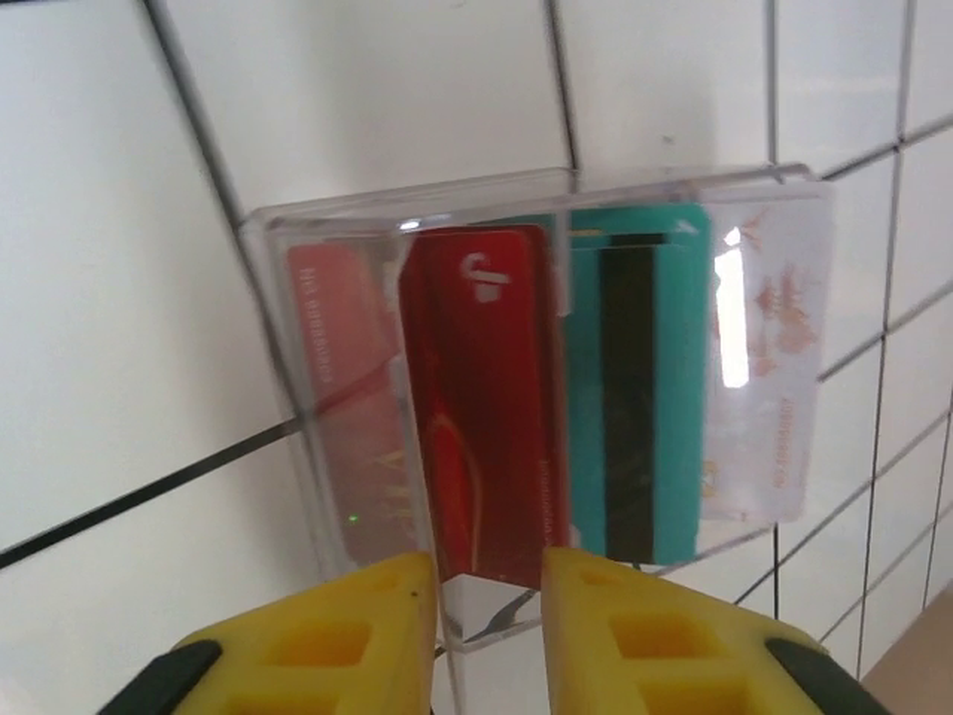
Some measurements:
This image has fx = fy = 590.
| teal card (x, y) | (633, 389) |
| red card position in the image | (484, 416) |
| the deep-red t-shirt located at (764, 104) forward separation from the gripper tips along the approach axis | no deep-red t-shirt in view |
